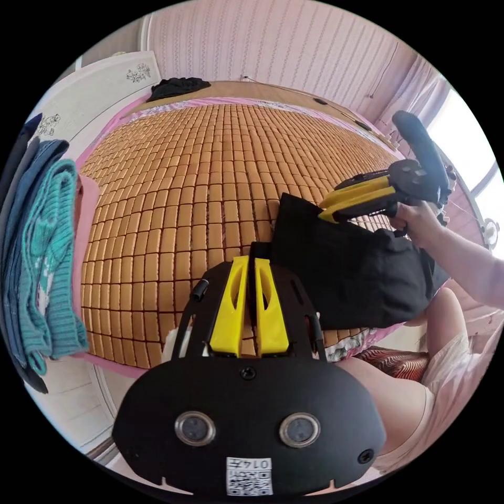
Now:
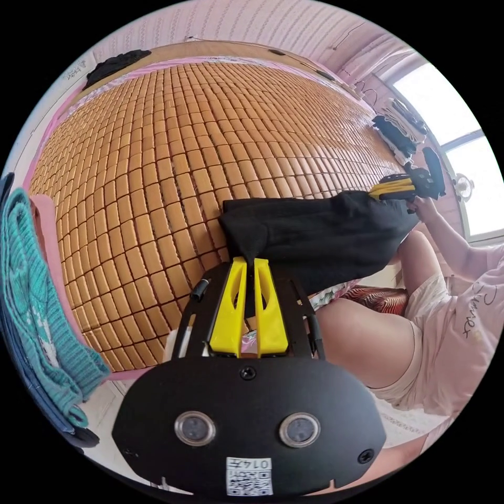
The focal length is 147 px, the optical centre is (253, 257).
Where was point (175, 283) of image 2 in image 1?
[179, 297]
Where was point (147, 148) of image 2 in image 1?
[191, 173]
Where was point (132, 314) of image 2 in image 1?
[131, 311]
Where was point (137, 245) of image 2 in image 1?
[157, 252]
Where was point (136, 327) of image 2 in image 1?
[130, 324]
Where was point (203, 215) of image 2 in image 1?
[223, 242]
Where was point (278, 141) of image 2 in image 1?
[309, 186]
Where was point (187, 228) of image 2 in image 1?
[206, 249]
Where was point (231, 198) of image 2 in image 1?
[253, 231]
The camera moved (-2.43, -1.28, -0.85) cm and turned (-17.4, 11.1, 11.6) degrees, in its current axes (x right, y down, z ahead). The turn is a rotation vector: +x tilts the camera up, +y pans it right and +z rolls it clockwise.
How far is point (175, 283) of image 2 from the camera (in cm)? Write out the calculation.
In image 1: (179, 297)
Lens distortion: too large to triangulate
Depth ≈ 19.1 cm
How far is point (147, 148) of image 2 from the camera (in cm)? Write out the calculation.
In image 1: (191, 173)
Lens distortion: too large to triangulate
Depth ≈ 18.8 cm
